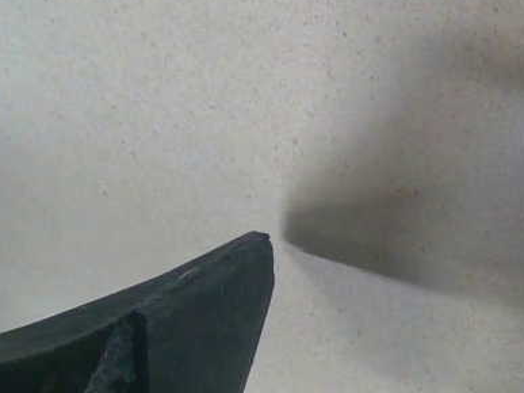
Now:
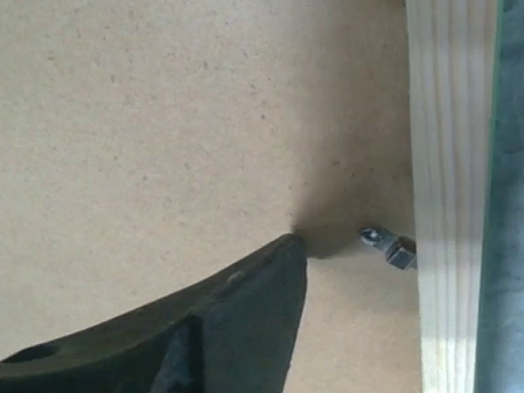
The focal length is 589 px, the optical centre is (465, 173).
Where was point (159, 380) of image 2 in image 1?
on the gripper
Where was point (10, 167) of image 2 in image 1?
hidden
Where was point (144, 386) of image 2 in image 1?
on the gripper
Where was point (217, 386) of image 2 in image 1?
on the gripper
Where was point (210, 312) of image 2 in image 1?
on the gripper
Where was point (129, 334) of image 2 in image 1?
on the gripper
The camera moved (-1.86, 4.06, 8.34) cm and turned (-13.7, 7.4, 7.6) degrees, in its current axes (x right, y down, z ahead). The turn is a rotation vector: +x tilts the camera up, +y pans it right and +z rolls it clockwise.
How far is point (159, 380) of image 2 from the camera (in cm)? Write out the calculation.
Match in image 1: it moves with the camera, so can't triangulate
Depth ≈ 7.8 cm
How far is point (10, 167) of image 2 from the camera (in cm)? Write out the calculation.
Match in image 1: hidden, so can't triangulate
Depth ≈ 16.1 cm
